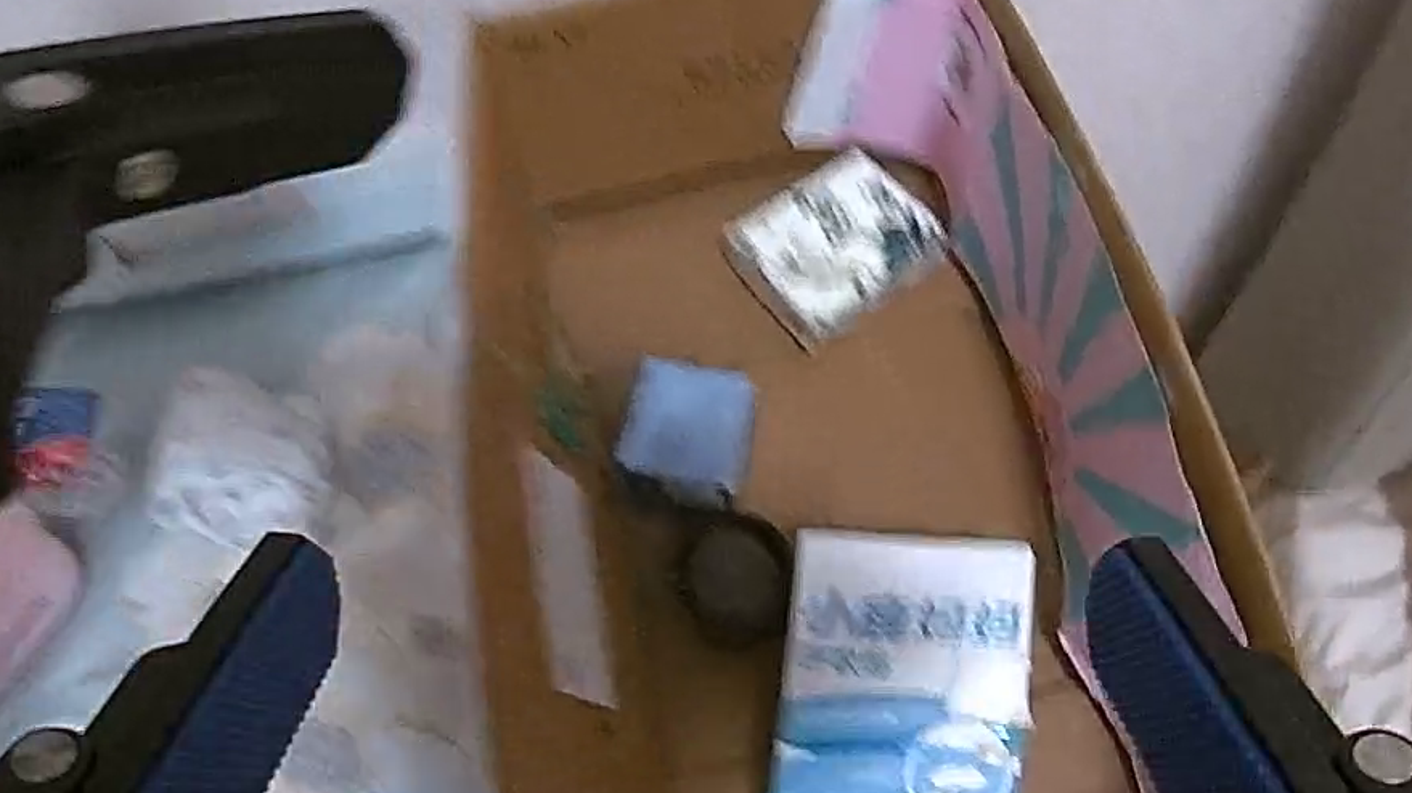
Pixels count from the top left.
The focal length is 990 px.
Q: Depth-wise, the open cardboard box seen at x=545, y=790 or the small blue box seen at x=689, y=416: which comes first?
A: The open cardboard box
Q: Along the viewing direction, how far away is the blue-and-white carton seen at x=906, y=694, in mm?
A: Approx. 226 millimetres
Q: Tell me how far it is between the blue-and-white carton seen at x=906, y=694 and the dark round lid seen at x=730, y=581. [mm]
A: Approx. 57 millimetres
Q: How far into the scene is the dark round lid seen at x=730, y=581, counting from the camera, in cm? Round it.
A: Approx. 26 centimetres
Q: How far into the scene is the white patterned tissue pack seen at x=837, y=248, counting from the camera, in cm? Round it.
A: Approx. 31 centimetres
